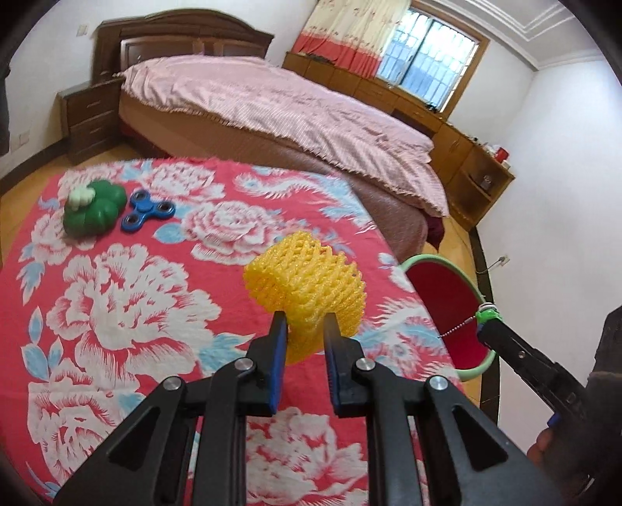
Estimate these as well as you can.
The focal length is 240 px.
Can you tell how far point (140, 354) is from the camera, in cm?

14.8 cm

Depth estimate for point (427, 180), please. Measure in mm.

759 mm

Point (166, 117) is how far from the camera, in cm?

86.1 cm

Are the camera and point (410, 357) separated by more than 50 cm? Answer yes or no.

No

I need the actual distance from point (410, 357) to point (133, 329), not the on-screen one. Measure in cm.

28.0 cm

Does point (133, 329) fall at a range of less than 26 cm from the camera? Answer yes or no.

Yes

